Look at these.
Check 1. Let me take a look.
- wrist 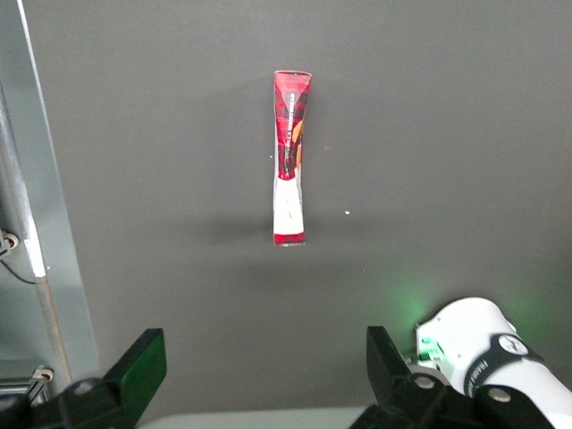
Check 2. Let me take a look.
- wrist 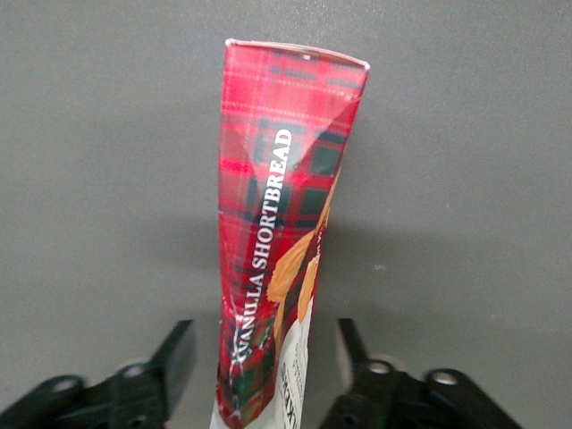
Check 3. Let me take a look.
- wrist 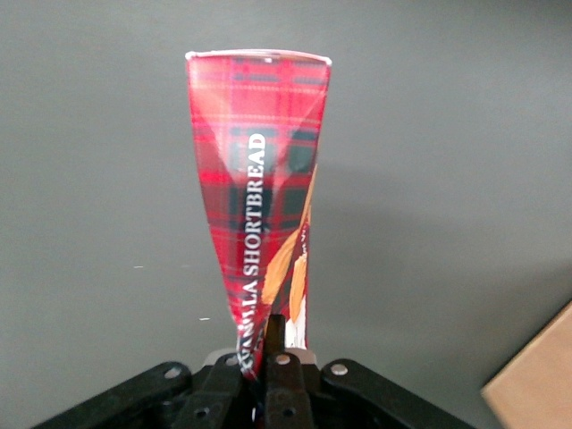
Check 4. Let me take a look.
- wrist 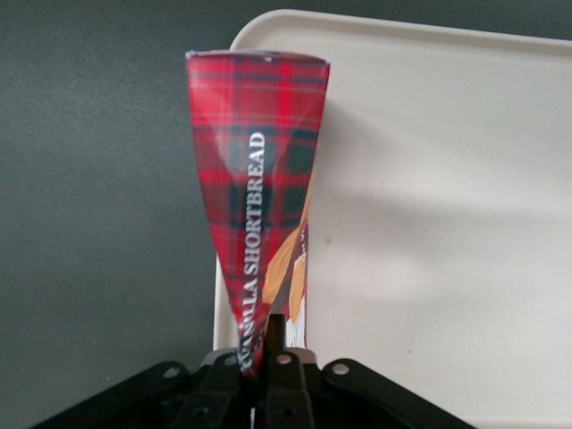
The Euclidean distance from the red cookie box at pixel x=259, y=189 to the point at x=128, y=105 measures 154 millimeters.
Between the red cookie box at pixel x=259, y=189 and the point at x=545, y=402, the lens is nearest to the red cookie box at pixel x=259, y=189.
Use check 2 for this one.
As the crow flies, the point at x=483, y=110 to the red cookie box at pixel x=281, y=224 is 159 millimeters.
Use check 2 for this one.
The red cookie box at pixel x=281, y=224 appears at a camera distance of 105 millimeters.
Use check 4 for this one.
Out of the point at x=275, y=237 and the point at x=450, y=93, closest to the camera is the point at x=275, y=237.
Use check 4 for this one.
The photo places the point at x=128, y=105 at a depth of 203 millimeters.
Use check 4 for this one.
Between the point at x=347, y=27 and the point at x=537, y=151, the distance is 145 millimeters.
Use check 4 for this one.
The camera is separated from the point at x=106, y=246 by 217 millimeters.
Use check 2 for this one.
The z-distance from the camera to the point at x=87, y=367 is 255 millimeters.
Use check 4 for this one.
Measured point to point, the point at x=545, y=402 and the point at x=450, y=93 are 236 millimeters apart.
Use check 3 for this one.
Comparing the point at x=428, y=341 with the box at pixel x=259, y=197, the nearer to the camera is the box at pixel x=259, y=197.
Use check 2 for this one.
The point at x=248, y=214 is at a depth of 104 millimeters.
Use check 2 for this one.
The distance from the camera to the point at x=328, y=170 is 104 millimeters.
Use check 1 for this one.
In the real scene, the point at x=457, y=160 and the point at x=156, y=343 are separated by 528 millimeters, point to point.
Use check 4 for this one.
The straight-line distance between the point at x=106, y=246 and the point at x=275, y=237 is 166 millimeters.
